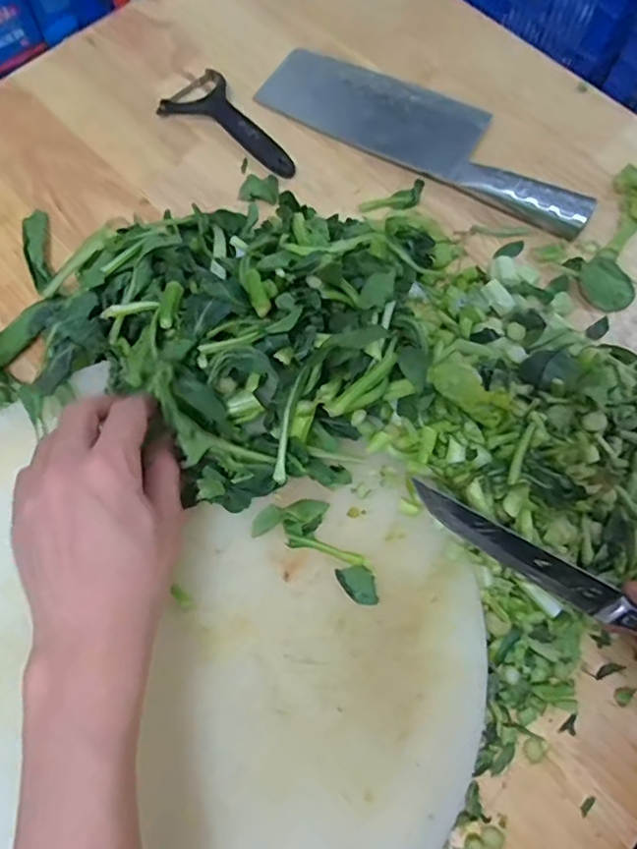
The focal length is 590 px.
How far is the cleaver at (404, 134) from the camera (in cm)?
52.3
